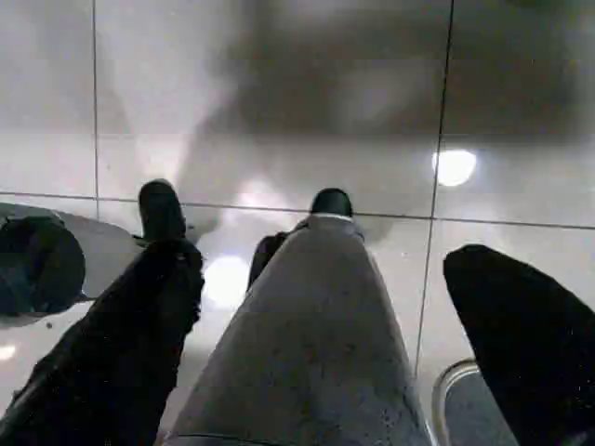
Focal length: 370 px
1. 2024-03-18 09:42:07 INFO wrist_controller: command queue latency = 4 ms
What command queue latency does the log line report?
The log line reports a command queue latency of 4 ms.
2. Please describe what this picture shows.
The picture is a downward view of a shiny, pale surface with dark straight lines, with a large grey tapering object in the middle and dark shapes on both sides.
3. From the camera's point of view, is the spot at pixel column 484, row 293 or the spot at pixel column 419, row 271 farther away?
The spot at pixel column 419, row 271 is deeper.
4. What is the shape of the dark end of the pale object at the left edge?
Roughly round.
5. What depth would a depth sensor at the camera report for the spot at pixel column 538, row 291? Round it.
7 cm from the camera.
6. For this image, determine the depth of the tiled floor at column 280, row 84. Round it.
Around 47 cm.
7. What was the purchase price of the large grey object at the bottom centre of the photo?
The photo does not show the price of that object, so I cannot tell.
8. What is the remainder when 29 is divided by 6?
The remainder is 5.
